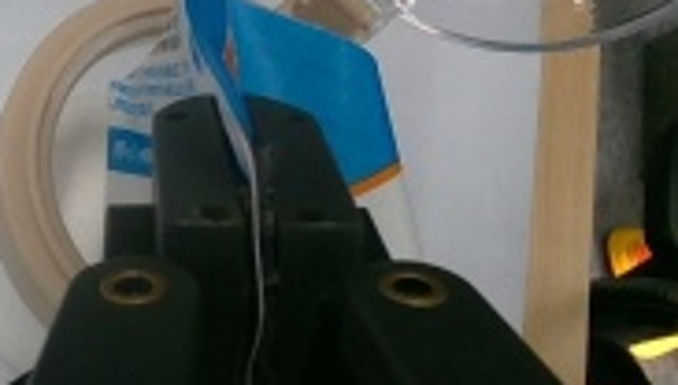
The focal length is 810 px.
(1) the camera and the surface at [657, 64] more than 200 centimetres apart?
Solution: No.
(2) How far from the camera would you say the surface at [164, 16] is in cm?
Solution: About 15.6 centimetres.
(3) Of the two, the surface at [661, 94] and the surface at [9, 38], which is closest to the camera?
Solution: Going with the surface at [9, 38].
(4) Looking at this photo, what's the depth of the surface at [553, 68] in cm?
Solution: Around 35.7 centimetres.
